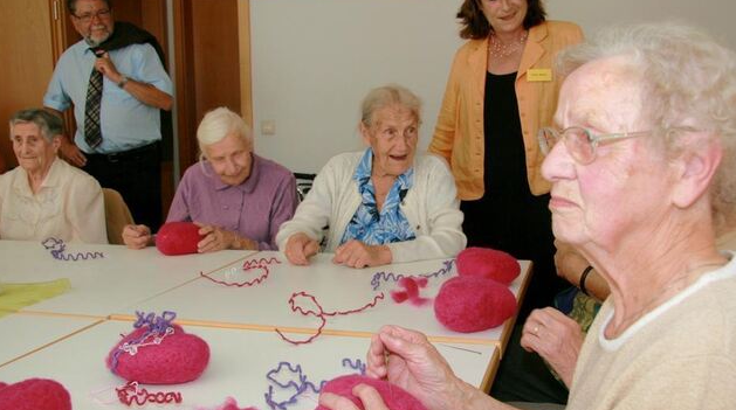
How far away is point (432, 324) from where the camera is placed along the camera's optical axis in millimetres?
1649

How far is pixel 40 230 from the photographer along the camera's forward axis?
305 cm

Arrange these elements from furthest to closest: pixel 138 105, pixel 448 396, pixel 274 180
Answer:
pixel 138 105
pixel 274 180
pixel 448 396

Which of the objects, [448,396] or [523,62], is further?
[523,62]

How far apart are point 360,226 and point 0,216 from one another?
5.52 feet

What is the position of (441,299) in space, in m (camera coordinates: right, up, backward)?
(0.17, -0.22, -1.58)

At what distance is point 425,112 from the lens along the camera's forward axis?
15.0 feet

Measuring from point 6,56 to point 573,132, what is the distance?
4946 millimetres

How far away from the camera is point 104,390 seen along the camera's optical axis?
4.12 feet

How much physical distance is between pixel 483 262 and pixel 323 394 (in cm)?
103

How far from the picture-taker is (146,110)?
4.02 meters

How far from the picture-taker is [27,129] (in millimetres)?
3077

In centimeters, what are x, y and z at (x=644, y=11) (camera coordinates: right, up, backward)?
(162, 114, -409)

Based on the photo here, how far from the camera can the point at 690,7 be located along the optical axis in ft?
13.2

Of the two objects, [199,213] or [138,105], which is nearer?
[199,213]

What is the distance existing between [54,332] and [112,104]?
2.62m

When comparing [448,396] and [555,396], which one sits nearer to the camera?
[448,396]

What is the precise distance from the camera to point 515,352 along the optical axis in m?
2.20

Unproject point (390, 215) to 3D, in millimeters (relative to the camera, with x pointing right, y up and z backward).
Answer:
(82, -39, -2582)

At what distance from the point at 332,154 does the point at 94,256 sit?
248 cm

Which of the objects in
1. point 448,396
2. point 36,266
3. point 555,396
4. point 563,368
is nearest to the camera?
point 448,396

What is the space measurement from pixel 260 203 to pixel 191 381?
1.67 m

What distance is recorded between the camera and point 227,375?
1331mm
